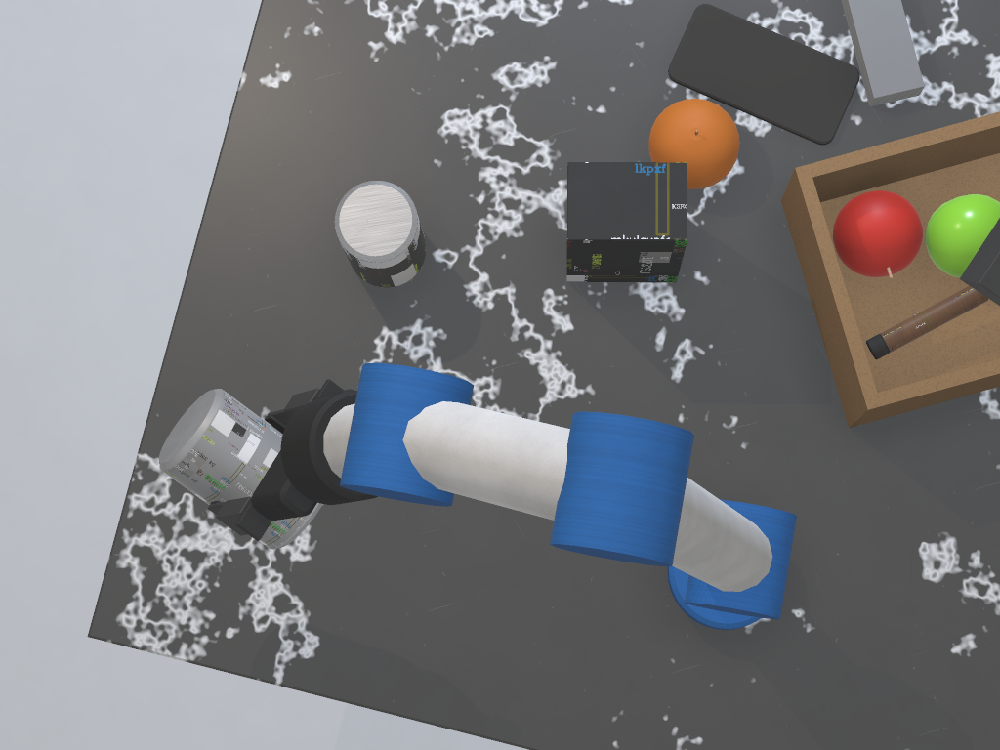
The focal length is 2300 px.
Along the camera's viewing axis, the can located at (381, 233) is 1.8m out.
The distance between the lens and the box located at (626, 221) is 1.8m.
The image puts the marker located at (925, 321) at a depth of 1.9m.
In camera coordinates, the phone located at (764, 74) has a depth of 1.9m.
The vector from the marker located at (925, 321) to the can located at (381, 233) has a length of 0.4m.
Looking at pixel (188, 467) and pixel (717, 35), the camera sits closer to pixel (188, 467).
